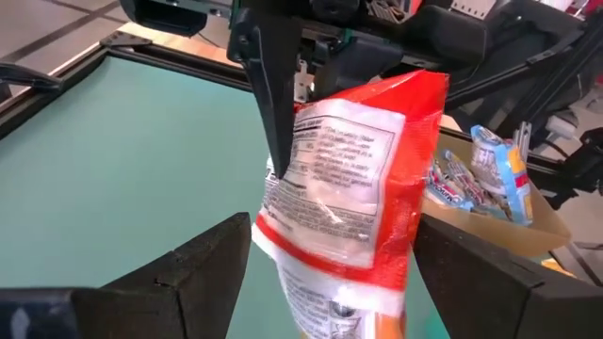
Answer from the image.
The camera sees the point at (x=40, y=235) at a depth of 27 cm.
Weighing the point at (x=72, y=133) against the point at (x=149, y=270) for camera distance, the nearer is the point at (x=149, y=270).
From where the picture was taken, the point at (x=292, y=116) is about 15 cm away.
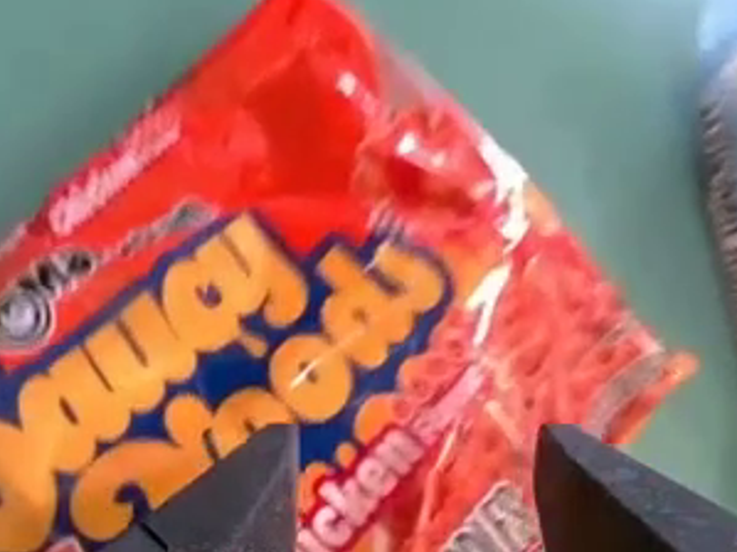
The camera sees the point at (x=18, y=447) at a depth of 11 cm.
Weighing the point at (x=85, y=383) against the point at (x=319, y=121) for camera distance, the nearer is the point at (x=85, y=383).
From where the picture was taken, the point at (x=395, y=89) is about 16 cm away.
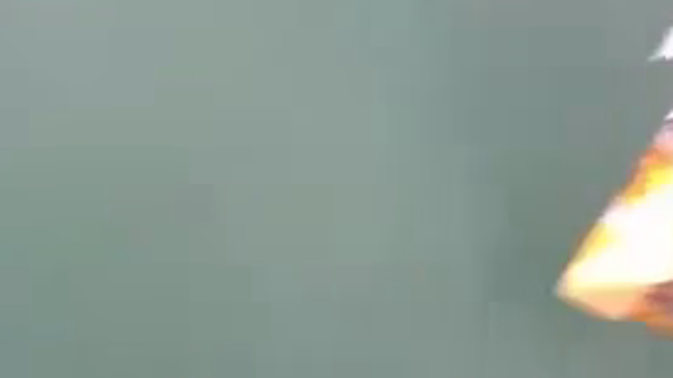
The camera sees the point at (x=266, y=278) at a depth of 16 cm.
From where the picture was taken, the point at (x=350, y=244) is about 17 cm away.
